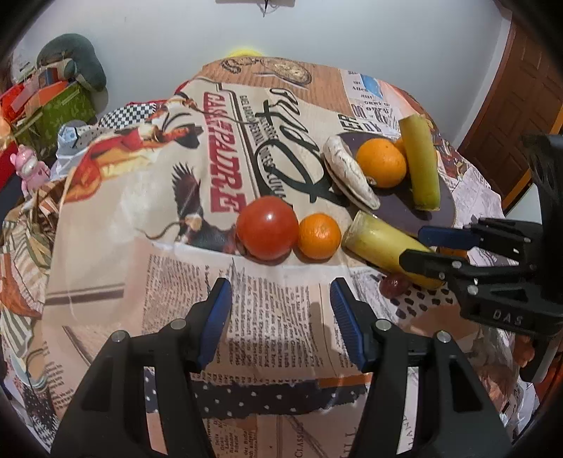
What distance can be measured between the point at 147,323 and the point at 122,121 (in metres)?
0.694

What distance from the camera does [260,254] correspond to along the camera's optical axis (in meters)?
0.157

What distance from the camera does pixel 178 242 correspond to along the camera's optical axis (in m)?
0.161

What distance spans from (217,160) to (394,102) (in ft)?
1.618

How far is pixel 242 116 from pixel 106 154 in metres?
0.203

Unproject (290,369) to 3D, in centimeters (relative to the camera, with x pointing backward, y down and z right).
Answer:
(-11.0, 8.5, 0.5)

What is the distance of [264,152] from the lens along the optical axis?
0.793 feet

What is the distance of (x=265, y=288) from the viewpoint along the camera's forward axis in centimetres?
15.1

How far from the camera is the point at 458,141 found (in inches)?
61.62

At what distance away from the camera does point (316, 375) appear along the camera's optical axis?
0.353 ft

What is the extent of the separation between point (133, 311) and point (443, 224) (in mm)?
333

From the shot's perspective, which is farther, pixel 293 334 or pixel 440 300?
pixel 440 300

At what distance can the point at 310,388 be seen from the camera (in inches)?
3.96

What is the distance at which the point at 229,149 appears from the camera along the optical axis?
0.231 m

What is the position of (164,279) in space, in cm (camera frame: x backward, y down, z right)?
(-15.2, 4.2, -9.4)

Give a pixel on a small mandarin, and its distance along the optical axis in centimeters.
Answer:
(319,236), 16.3 centimeters

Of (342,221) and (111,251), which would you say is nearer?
(111,251)

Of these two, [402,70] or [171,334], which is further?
[402,70]

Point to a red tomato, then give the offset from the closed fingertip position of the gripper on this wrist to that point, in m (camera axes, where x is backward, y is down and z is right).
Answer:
(266, 227), offset (-0.019, -0.034, -0.010)
